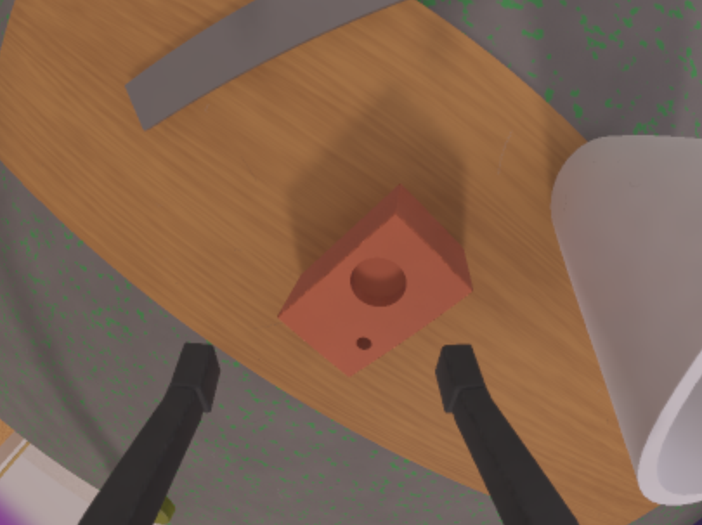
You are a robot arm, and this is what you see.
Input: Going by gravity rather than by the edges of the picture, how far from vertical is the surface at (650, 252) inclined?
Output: 4°.
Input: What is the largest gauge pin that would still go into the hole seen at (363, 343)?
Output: 7 millimeters.
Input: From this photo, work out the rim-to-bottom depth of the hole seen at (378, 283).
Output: 7 millimeters.
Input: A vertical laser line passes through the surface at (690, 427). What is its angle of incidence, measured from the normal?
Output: 86°.
